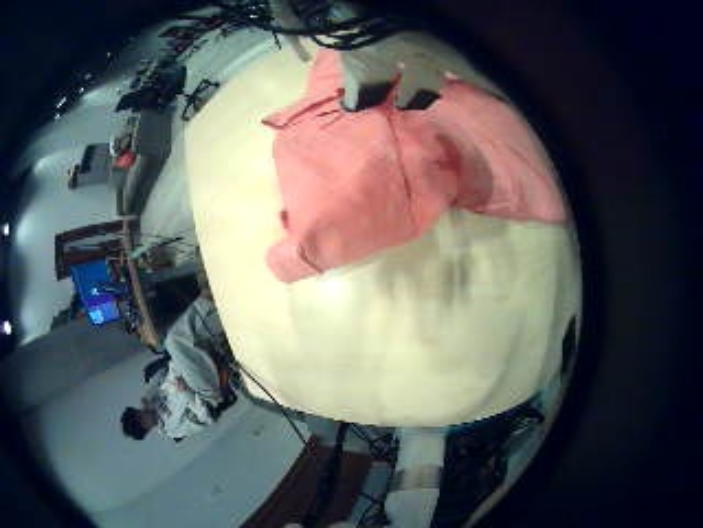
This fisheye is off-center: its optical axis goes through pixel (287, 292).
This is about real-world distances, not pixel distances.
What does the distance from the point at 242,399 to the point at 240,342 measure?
6.531 feet

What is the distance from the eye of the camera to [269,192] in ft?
0.706

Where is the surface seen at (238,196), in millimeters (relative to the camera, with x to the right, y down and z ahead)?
(-83, -161, 246)

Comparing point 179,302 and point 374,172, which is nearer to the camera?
point 374,172

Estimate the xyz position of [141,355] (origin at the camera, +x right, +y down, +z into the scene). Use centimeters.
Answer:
(-181.5, 78.1, 153.0)

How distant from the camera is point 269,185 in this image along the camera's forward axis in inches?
8.33

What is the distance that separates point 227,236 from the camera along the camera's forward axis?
0.930 ft

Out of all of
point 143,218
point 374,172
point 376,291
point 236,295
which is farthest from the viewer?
point 143,218

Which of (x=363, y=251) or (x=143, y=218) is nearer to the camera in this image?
(x=363, y=251)

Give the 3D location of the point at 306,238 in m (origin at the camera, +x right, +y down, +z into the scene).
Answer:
(0.011, -0.032, 0.095)

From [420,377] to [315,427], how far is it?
0.560m

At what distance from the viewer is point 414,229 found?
0.107 meters

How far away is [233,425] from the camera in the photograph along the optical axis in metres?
1.449

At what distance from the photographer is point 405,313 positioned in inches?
6.59

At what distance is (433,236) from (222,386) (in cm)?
130.9

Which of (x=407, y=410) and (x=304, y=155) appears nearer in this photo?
(x=304, y=155)

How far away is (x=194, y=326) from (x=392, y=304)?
3.244 ft

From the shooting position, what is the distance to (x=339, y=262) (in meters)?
0.107

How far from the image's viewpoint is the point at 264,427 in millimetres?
1389

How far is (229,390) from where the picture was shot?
1163 millimetres

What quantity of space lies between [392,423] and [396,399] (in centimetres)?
7.0

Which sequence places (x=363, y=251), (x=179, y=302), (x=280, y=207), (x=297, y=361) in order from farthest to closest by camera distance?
1. (x=179, y=302)
2. (x=297, y=361)
3. (x=280, y=207)
4. (x=363, y=251)

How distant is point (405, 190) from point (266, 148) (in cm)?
21.2
